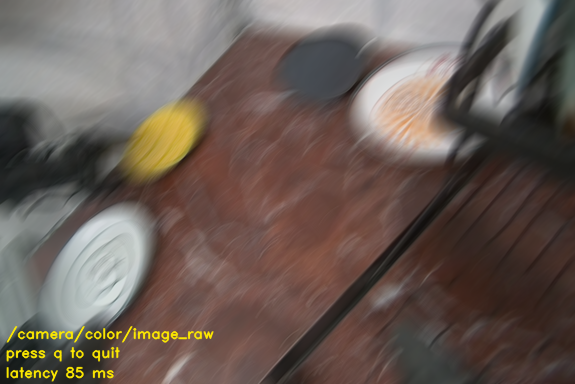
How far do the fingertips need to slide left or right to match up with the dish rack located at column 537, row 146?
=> right by 4.6 inches
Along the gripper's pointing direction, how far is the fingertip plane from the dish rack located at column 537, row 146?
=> 1.6 inches
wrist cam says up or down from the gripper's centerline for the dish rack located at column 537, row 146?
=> up
